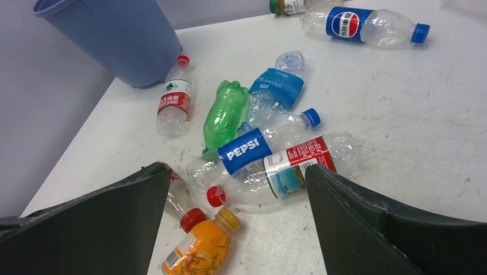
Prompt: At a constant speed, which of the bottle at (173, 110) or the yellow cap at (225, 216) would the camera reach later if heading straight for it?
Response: the bottle

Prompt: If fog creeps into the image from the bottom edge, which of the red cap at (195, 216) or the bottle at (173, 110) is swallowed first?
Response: the red cap

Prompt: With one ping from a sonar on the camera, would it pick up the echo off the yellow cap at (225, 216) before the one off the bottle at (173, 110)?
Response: yes

